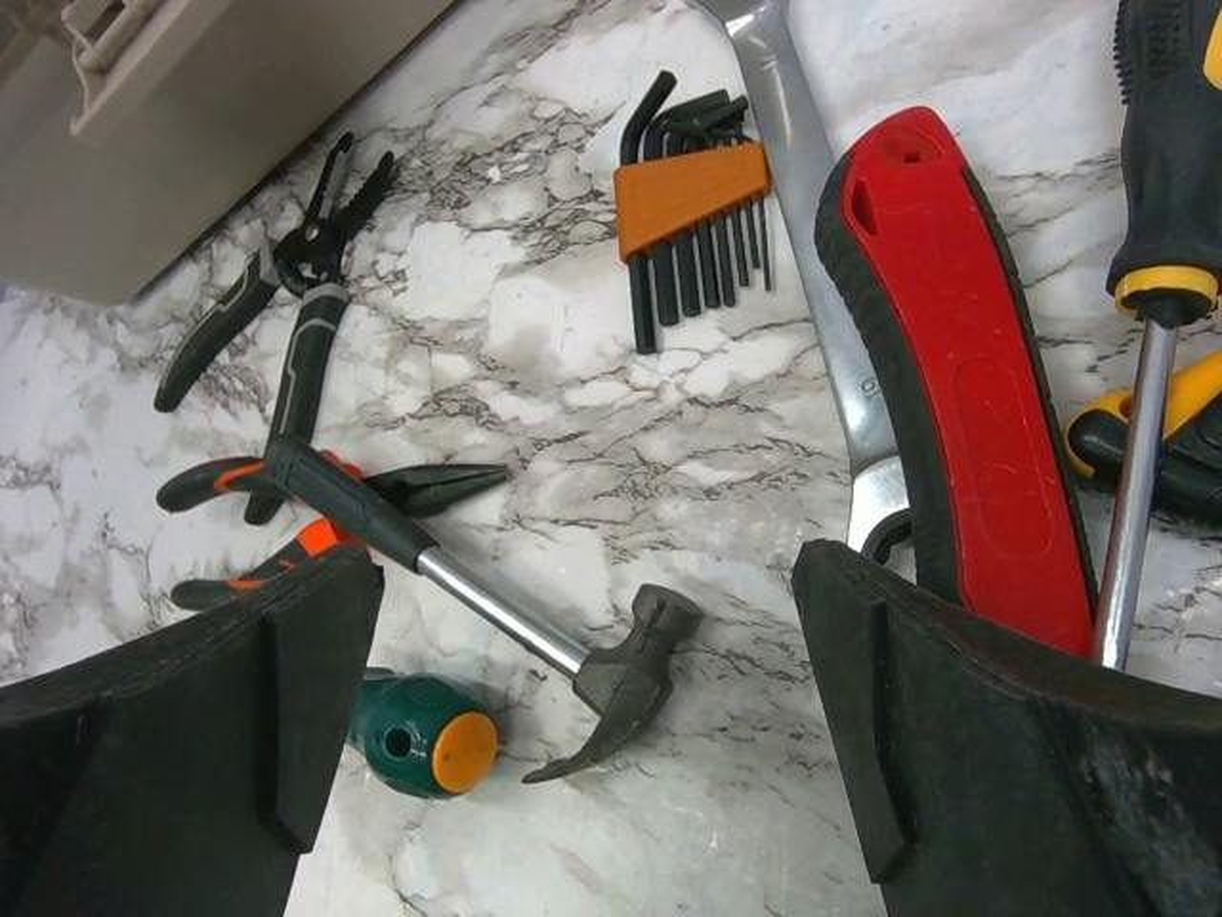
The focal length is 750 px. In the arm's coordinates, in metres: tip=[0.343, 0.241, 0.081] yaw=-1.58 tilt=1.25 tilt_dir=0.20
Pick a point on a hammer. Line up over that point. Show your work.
Hammer: pixel (621, 682)
Going straight down, the gripper lands at: (719, 599)
Gap right in the image ≈ -0.022 m
Gap up in the image ≈ -0.021 m
Image right, in the arm's axes = (cos(yaw), sin(yaw)) = (cos(-1.58), sin(-1.58)) = (-0.009, -1.000)
Image up, in the arm's axes = (-sin(yaw), cos(yaw)) = (1.000, -0.009)
Move = gap right × image right + gap up × image up = -0.022 × (-0.009, -1.000) + (-0.021) × (1.000, -0.009) = (-0.021, 0.022) m
New position = tip + move = (0.343, 0.241) + (-0.021, 0.022) = (0.322, 0.263) m
Distance to move = √((-0.021)² + 0.022²) = 0.030 m
Lined up already (within 0.02 m)? 0.030 ≥ 0.02, so no
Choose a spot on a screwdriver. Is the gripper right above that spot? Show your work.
Screwdriver: pixel (1165, 272)
Going straight down, the gripper lands at: (719, 599)
Gap right in the image ≈ 0.109 m
Gap up in the image ≈ 0.051 m
Image right, in the arm's axes = (cos(yaw), sin(yaw)) = (cos(-1.58), sin(-1.58)) = (-0.009, -1.000)
Image up, in the arm's axes = (-sin(yaw), cos(yaw)) = (1.000, -0.009)
Move = gap right × image right + gap up × image up = 0.109 × (-0.009, -1.000) + 0.051 × (1.000, -0.009) = (0.050, -0.109) m
New position = tip + move = (0.343, 0.241) + (0.050, -0.109) = (0.393, 0.132) m
Distance to move = √(0.050² + (-0.109)²) = 0.120 m
Lined up (within 0.02 m)? 0.120 ≥ 0.02, so no
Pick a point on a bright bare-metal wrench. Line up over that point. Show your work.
Bright bare-metal wrench: pixel (787, 119)
Going straight down, the gripper lands at: (719, 599)
Gap right in the image ≈ 0.036 m
Gap up in the image ≈ 0.134 m
Image right, in the arm's axes = (cos(yaw), sin(yaw)) = (cos(-1.58), sin(-1.58)) = (-0.009, -1.000)
Image up, in the arm's axes = (-sin(yaw), cos(yaw)) = (1.000, -0.009)
Move = gap right × image right + gap up × image up = 0.036 × (-0.009, -1.000) + 0.134 × (1.000, -0.009) = (0.134, -0.037) m
New position = tip + move = (0.343, 0.241) + (0.134, -0.037) = (0.477, 0.204) m
Distance to move = √(0.134² + (-0.037)²) = 0.139 m
Lined up already (within 0.02 m)? 0.139 ≥ 0.02, so no
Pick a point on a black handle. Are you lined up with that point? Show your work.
Black handle: pixel (243, 300)
Going straight down, the gripper lands at: (719, 599)
Gap right in the image ≈ -0.222 m
Gap up in the image ≈ 0.153 m
Image right, in the arm's axes = (cos(yaw), sin(yaw)) = (cos(-1.58), sin(-1.58)) = (-0.009, -1.000)
Image up, in the arm's axes = (-sin(yaw), cos(yaw)) = (1.000, -0.009)
Move = gap right × image right + gap up × image up = -0.222 × (-0.009, -1.000) + 0.153 × (1.000, -0.009) = (0.155, 0.221) m
New position = tip + move = (0.343, 0.241) + (0.155, 0.221) = (0.498, 0.462) m
Distance to move = √(0.155² + 0.221²) = 0.270 m
Lined up (within 0.02 m)? 0.270 ≥ 0.02, so no
